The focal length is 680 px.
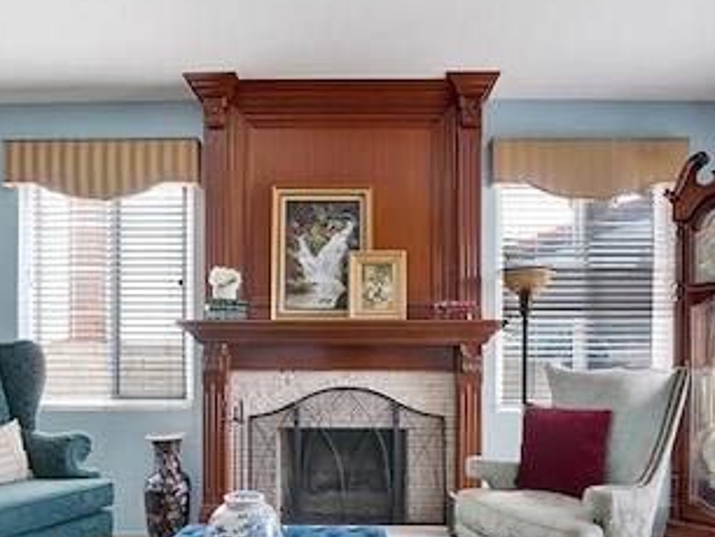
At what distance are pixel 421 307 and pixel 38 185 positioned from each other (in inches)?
97.3

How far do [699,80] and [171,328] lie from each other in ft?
11.3

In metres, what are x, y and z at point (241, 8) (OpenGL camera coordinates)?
(-0.53, 1.15, -3.34)

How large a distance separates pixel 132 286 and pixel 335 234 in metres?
1.35

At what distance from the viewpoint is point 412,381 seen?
3.96 meters

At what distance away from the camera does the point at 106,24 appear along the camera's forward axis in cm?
346

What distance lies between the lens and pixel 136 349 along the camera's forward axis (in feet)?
14.1

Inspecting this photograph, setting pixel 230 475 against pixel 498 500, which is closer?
pixel 498 500

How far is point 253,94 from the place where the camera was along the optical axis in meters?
4.18

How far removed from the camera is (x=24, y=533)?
2.61m

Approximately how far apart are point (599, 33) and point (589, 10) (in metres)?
0.25

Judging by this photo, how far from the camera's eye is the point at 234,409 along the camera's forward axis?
3.93 metres

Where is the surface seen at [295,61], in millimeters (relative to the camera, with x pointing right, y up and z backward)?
(-340, 1086, -3935)

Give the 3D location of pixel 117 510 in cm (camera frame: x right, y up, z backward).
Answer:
(-149, -151, -405)

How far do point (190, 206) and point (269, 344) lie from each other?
3.52 feet

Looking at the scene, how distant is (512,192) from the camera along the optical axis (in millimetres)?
4377

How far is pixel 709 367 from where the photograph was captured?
12.2 feet

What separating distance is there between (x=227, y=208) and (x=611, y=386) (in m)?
2.36

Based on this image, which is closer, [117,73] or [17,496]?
[17,496]

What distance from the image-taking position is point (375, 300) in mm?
3960

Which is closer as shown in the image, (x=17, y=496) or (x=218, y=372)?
(x=17, y=496)
